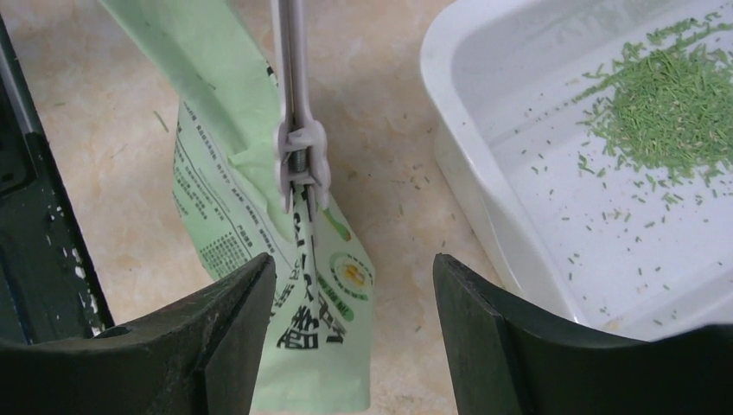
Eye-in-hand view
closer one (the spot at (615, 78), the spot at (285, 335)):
the spot at (285, 335)
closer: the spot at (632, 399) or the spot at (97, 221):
the spot at (632, 399)
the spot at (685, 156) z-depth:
0.349 m
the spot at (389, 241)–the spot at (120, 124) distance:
0.284 m
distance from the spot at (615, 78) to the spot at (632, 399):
0.408 m
